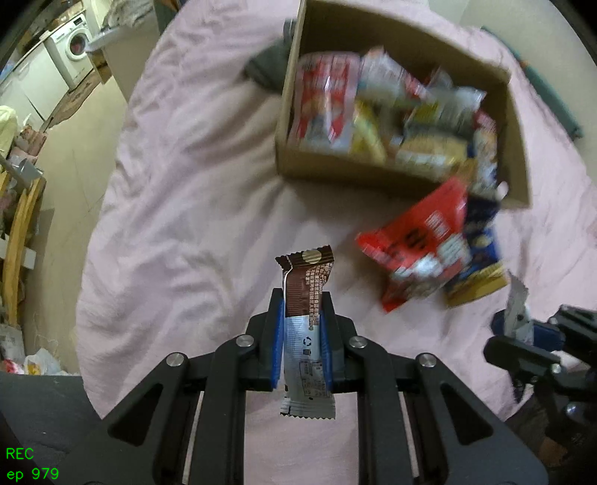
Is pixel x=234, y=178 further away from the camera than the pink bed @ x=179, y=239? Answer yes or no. Yes
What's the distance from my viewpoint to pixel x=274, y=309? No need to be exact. Approximately 4 inches
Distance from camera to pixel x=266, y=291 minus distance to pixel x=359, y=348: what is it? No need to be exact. Approximately 4 inches
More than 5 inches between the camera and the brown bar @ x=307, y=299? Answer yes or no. No
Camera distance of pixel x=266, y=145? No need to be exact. Approximately 9 inches
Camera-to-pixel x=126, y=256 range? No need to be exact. Approximately 7 inches
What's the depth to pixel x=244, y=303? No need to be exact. Approximately 7 inches
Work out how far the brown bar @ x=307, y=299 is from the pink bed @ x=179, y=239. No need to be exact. Approximately 6 inches
